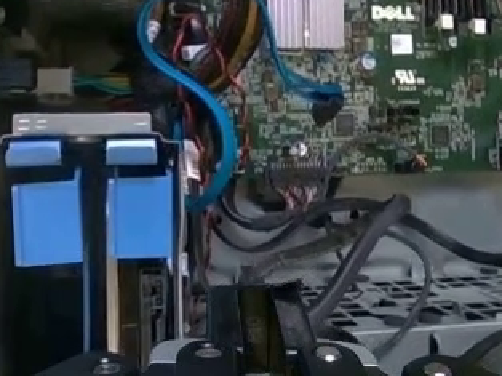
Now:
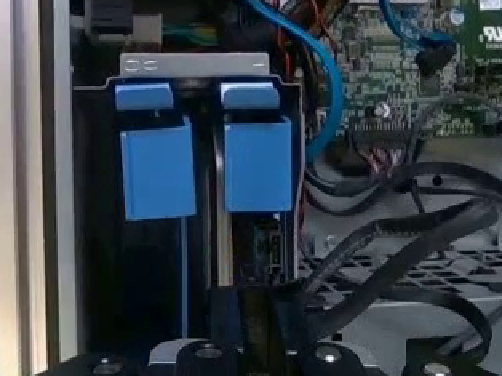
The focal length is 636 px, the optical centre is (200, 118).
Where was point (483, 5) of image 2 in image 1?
[395, 50]
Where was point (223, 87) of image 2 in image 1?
[108, 144]
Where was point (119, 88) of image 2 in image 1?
[12, 145]
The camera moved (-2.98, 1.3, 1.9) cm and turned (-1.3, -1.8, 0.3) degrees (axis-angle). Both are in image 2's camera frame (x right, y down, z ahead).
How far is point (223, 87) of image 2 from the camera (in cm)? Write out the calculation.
In image 1: (108, 144)
Lens distortion: small
Without the rotation = (108, 144) rotated by (1.3, 1.8, -0.3) degrees = (128, 130)
Disparity in x = 128 - 223 = -95 px
Pixels from centre = 128 - 200 = -72 px
Depth = (focal length * move right - pixels from centre * move ahead) / disparity = (636 * (-2.98) - (-72) * 1.9) / (-95) = (-1895.28 - (-136.8)) / (-95) = -1758.48 / (-95) = 18.5 cm
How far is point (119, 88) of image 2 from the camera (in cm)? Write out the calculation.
In image 1: (12, 145)
Lens distortion: small
Without the rotation = (12, 145) rotated by (1.3, 1.8, -0.3) degrees = (34, 131)
Disparity in x = 34 - 119 = -85 px
Pixels from centre = 34 - 200 = -166 px
Depth = (focal length * move right - pixels from centre * move ahead) / disparity = (636 * (-2.98) - (-166) * 1.9) / (-85) = (-1895.28 - (-315.4)) / (-85) = -1579.88 / (-85) = 18.6 cm
